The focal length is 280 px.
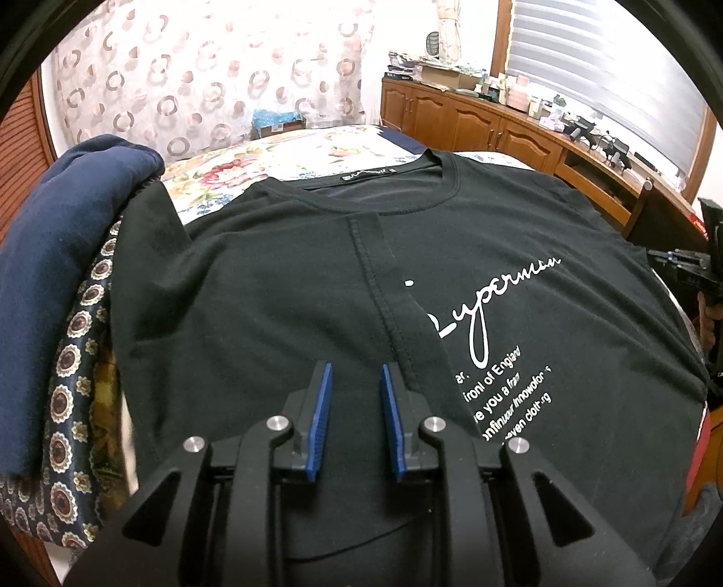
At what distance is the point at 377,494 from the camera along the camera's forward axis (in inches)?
3.57

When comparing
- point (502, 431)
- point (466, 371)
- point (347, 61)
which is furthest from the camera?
point (347, 61)

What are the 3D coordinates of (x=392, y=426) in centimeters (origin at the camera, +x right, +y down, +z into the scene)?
(1.1, 4.2, 8.5)

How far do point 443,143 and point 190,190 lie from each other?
146.1 cm

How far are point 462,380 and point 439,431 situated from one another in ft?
0.204

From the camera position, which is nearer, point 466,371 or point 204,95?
point 466,371

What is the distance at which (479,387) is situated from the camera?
0.128 m

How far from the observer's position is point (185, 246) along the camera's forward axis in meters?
0.153

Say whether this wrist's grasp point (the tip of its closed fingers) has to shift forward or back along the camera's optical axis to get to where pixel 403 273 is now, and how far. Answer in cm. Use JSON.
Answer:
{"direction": "forward", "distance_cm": 4.4}

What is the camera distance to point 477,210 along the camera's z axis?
0.765ft

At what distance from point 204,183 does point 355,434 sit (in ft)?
3.442

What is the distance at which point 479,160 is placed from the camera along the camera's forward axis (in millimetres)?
352

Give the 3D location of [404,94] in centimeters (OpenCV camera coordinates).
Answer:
(32.5, -147.1, 157.5)

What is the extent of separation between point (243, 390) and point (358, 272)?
0.317 feet

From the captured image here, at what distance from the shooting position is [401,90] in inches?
62.18

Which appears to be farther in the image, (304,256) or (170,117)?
(170,117)

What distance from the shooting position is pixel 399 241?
195mm

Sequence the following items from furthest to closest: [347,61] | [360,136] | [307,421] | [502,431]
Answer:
1. [347,61]
2. [360,136]
3. [502,431]
4. [307,421]

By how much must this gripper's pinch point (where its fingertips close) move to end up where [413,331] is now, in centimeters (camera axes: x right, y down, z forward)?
(2.8, -1.8, 1.2)

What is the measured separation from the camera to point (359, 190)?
244 mm

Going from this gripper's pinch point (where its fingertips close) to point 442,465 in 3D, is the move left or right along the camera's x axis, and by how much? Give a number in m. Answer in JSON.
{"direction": "right", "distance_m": 0.022}

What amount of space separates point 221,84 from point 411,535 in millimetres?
2038

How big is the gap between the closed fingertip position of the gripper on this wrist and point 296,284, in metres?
0.064

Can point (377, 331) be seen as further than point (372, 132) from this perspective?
No

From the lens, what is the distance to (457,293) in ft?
0.549

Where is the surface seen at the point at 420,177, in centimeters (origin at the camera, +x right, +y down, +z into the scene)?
(6.6, -13.2, 27.4)

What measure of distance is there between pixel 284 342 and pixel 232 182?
0.922 metres
